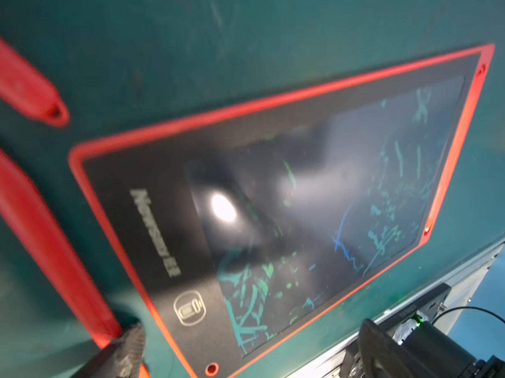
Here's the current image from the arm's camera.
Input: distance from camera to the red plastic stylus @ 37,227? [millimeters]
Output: 61
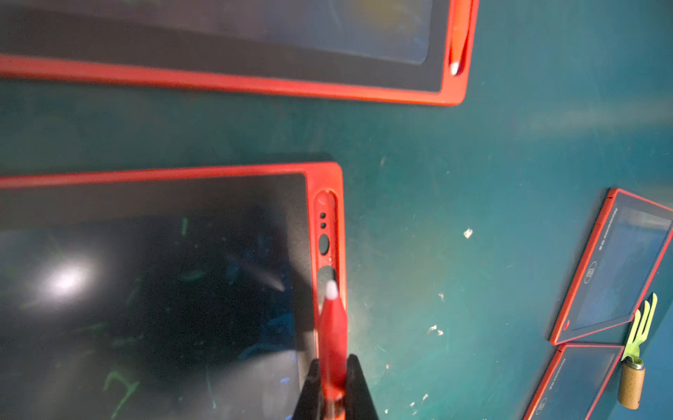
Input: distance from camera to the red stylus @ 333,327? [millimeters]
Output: 81
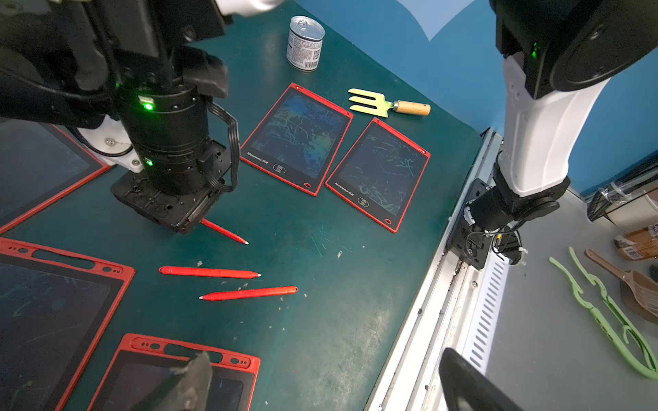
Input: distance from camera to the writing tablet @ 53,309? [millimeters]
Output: 230
